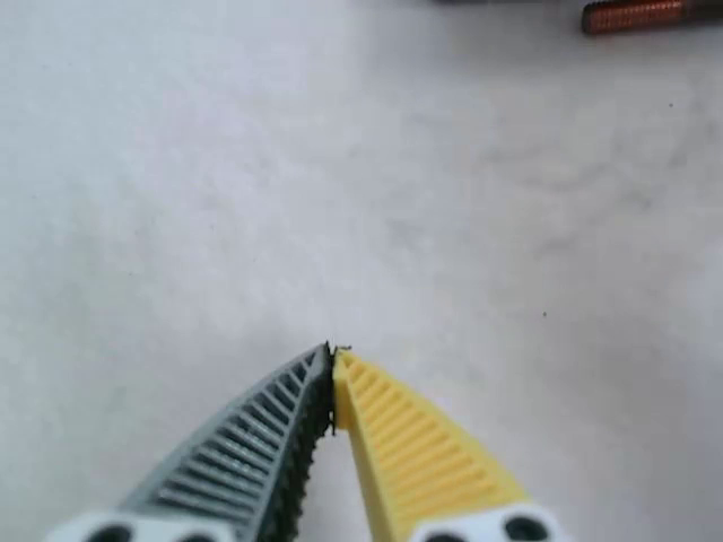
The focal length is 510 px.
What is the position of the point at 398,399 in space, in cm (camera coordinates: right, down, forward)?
(0.8, 2.9, 11.7)

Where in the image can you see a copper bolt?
[633,15]

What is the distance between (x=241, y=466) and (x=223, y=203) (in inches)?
6.56

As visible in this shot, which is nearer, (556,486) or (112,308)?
(556,486)

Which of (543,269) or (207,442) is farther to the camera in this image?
(543,269)

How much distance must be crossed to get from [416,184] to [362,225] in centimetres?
2.9

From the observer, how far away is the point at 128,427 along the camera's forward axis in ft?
0.707

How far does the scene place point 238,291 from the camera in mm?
221

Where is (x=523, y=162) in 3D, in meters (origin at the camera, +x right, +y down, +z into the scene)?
(0.065, -0.044, 0.206)

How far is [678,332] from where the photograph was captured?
0.568 feet

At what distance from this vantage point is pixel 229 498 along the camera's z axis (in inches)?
3.33

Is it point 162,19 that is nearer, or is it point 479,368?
point 479,368

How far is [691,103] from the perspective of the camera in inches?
7.81

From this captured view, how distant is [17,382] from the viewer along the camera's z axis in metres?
0.236

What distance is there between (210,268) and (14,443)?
0.116 meters

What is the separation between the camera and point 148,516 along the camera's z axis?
0.079m

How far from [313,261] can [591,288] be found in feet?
0.358

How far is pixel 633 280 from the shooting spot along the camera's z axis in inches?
7.24
